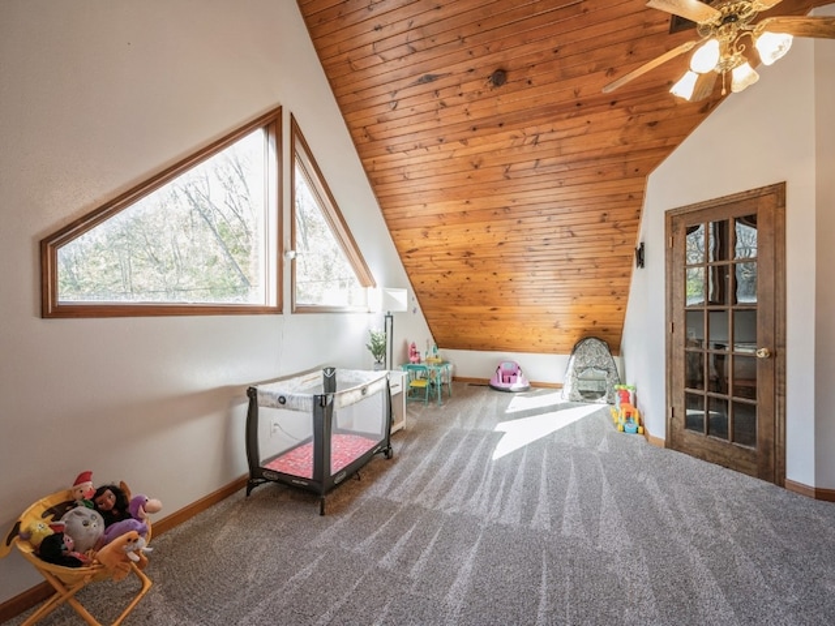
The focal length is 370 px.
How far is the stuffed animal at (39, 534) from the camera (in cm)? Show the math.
Edges: (27, 542), (49, 523)
Actual size ≈ 10.8 cm
Size in the image = √((49 - 27)² + (542 - 523)²) = 29 px
Depth = focal length × actual size / size in the image = 370 × 10.8 / 29 = 137.8 cm
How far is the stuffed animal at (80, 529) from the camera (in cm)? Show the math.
Edges: (82, 506), (82, 552)
Actual size ≈ 19.1 cm
Size in the image = 552 - 506 = 46 px
Depth = focal length × actual size / size in the image = 370 × 19.1 / 46 = 153.6 cm
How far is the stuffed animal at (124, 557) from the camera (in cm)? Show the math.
Edges: (96, 563), (145, 537)
Actual size ≈ 21.2 cm
Size in the image = √((145 - 96)² + (563 - 537)²) = 55 px
Depth = focal length × actual size / size in the image = 370 × 21.2 / 55 = 142.6 cm
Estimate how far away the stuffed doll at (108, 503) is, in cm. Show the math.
Edges: (104, 484), (118, 522)
Actual size ≈ 17.9 cm
Size in the image = √((118 - 104)² + (522 - 484)²) = 40 px
Depth = focal length × actual size / size in the image = 370 × 17.9 / 40 = 165.6 cm
